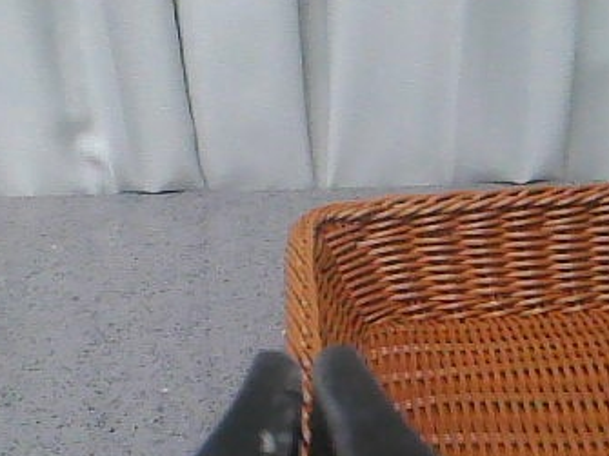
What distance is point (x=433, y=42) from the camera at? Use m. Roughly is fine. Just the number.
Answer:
0.60
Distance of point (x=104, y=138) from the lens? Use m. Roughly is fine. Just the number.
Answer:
0.64
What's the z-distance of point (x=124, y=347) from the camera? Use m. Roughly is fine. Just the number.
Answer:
0.48
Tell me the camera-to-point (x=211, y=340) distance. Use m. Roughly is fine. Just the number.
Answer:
0.48
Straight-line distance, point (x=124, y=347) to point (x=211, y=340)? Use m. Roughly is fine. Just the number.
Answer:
0.05
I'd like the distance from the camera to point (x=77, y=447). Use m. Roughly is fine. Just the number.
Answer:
0.40
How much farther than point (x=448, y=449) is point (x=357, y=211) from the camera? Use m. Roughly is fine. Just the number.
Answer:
0.08
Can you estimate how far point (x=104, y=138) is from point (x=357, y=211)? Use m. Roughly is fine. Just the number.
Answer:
0.26
